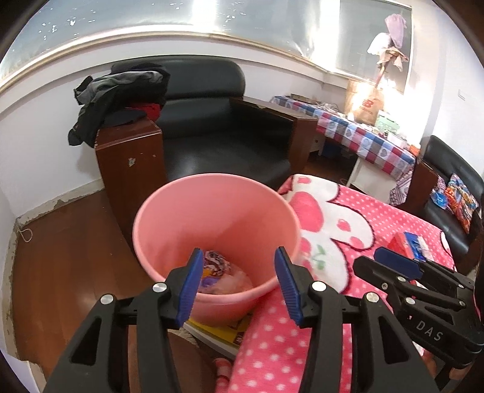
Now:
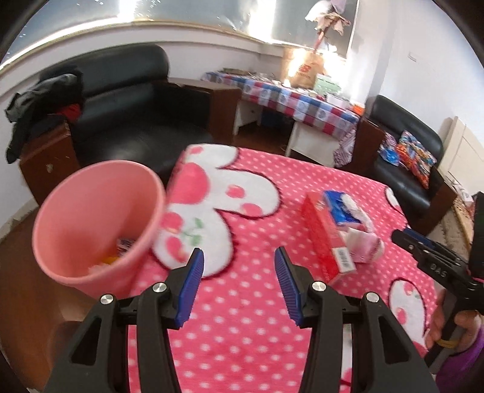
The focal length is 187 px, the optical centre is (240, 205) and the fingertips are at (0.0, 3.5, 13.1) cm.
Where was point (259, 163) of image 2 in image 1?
[355, 201]
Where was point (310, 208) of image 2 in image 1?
[397, 246]
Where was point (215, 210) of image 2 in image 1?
[331, 239]
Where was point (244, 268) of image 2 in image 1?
[357, 291]
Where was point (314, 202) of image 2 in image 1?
[401, 241]
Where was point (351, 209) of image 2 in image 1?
[424, 249]
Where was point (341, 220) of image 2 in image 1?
[416, 257]
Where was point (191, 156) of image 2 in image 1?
[301, 185]
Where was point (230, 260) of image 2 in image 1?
[348, 284]
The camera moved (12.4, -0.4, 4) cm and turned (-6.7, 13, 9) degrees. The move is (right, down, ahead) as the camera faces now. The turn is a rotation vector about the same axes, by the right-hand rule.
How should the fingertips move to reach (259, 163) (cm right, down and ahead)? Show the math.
Same point in image 1: (355, 201)
Lens distortion: too large to triangulate
Estimated depth ≈ 36.4 cm
Right of the camera ≈ 3.7 cm
Down from the camera ≈ -8.4 cm
From the fingertips = (right, down, depth) - fingertips = (3.7, -8.4, 36.4) - (0.0, 3.5, 13.1) = (3.7, -11.9, 23.3) cm
Between the fingers? no
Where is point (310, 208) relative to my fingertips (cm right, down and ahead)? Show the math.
Same point in image 1: (397, 246)
Lens distortion: too large to triangulate
Estimated depth ≈ 26.5 cm
Right of the camera ≈ 10.4 cm
Down from the camera ≈ 0.4 cm
From the fingertips = (right, down, depth) - fingertips = (10.4, 0.4, 26.5) - (0.0, 3.5, 13.1) = (10.4, -3.1, 13.4) cm
Between the fingers? no
